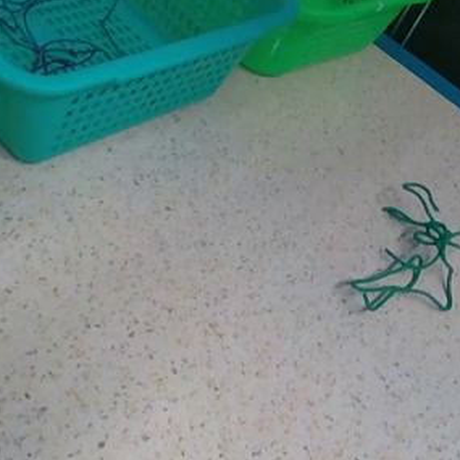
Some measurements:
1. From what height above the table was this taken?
~0.333 m
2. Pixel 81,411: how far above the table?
~0.000 m
